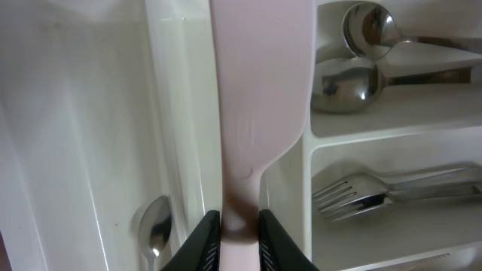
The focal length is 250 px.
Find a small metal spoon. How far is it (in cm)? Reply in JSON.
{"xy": [156, 220], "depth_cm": 18.6}
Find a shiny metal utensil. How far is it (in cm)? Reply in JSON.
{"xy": [372, 35], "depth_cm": 18.4}
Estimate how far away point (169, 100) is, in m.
0.18
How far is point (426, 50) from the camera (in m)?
0.20
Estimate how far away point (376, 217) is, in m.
0.21
